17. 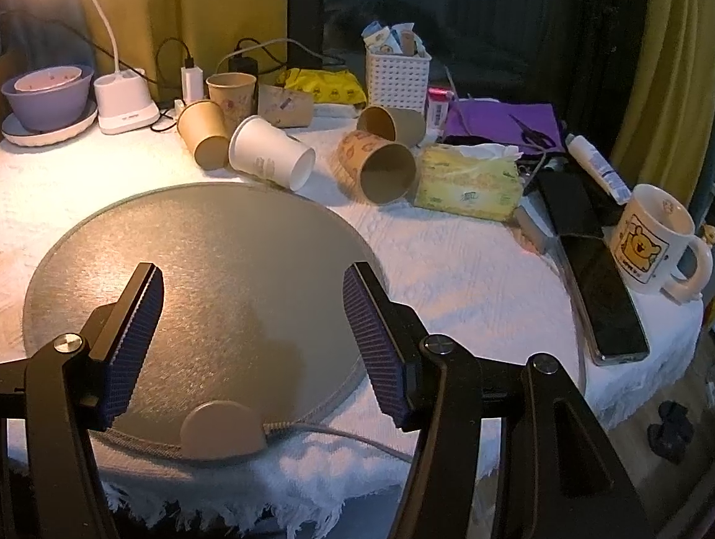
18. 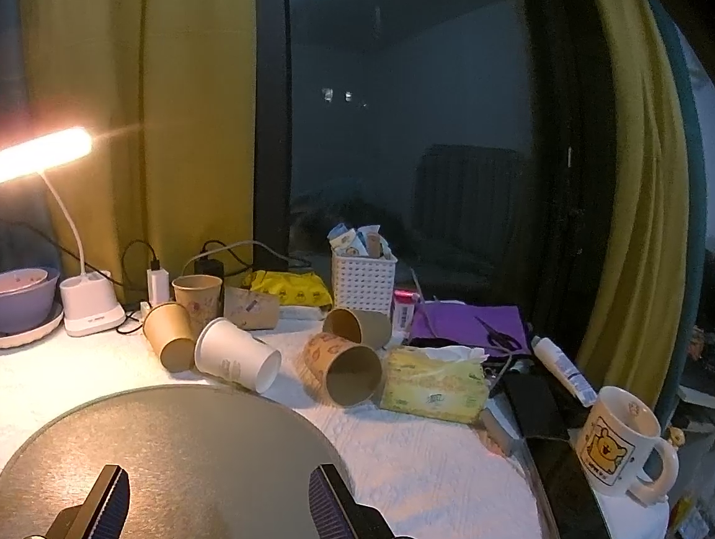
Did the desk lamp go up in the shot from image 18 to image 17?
yes
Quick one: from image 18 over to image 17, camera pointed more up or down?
down
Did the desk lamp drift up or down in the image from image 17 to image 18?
down
